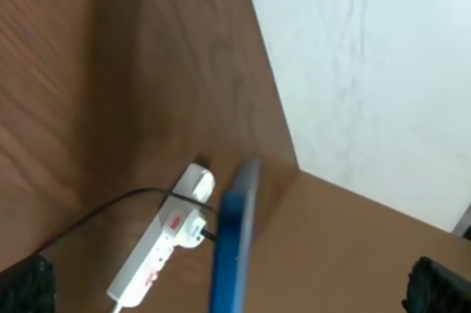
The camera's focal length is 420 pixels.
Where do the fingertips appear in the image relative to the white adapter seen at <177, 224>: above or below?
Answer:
Below
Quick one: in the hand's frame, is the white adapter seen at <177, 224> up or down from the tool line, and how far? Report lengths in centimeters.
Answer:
25.9 down
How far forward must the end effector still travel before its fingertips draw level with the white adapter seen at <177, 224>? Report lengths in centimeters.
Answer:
34.7
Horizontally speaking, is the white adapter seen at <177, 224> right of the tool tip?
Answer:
No
